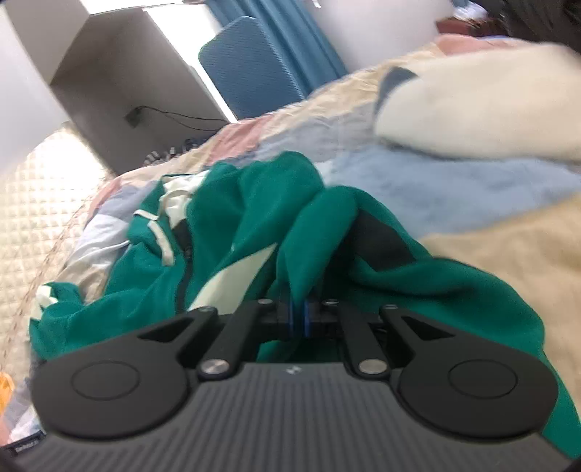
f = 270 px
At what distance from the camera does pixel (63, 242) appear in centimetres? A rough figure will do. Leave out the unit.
75
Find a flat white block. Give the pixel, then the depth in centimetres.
not in the image
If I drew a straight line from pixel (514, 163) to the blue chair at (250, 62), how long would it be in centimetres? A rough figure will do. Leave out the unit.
127
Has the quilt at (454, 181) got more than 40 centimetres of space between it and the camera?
no
